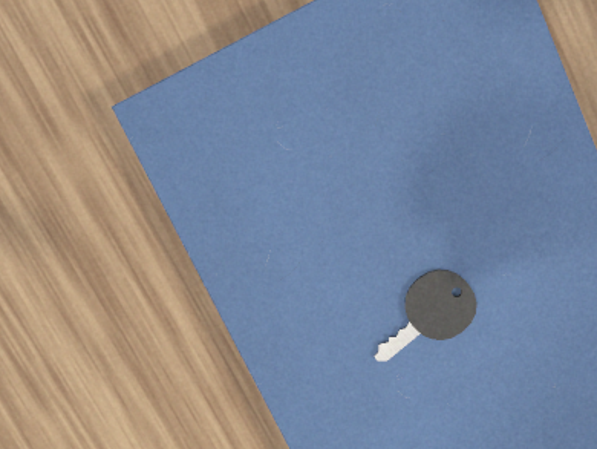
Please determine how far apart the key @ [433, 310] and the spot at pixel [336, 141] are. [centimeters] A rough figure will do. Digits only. 7
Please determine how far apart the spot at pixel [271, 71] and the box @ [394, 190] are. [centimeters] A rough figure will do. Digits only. 6
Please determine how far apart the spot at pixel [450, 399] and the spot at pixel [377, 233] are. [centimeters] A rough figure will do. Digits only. 7
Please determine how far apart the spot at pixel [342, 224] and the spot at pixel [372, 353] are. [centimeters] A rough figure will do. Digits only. 5
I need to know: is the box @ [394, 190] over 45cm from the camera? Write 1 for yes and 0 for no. 0
